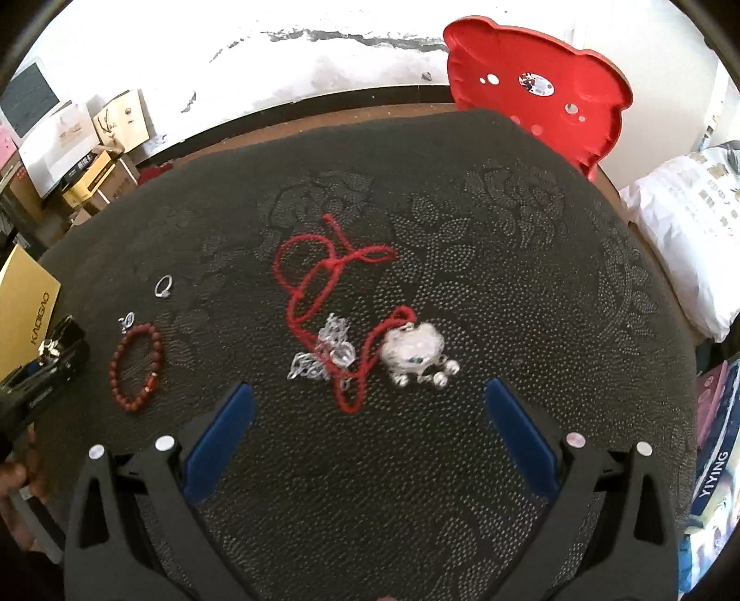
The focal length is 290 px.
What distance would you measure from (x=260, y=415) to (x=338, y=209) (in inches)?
5.73

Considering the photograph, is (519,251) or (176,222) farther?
(176,222)

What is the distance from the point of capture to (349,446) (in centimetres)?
12.3

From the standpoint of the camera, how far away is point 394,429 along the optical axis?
125 millimetres

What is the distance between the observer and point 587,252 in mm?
161

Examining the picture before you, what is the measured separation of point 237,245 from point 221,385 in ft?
0.34

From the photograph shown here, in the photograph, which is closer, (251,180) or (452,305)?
(452,305)

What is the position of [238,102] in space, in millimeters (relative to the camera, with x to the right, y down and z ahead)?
(-684, -1024, 1066)

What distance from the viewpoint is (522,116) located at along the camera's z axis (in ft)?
1.21

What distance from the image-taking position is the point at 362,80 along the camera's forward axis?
106.6 centimetres

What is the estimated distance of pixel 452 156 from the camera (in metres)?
0.22

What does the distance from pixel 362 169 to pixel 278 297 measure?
0.13 meters

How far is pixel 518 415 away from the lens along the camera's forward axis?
84mm

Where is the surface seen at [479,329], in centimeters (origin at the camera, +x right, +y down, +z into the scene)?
(5.8, 1.4, 14.4)

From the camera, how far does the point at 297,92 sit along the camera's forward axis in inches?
42.66

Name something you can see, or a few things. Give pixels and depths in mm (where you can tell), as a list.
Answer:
- red cord necklace (333, 282)
- black patterned cloth (463, 259): 166 mm
- tangled silver chain (329, 352)
- red plastic chair (541, 93): 298 mm
- bracelet (137, 368)
- silver lock pendant (414, 349): 134 mm

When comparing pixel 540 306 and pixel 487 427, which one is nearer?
pixel 487 427

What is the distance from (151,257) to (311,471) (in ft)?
0.75
